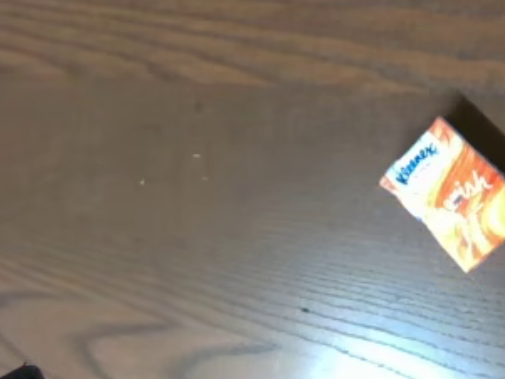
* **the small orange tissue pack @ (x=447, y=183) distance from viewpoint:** 11.6 inches.
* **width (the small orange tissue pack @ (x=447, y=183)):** 1.9 inches.
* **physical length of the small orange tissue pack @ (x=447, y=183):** 2.7 inches.
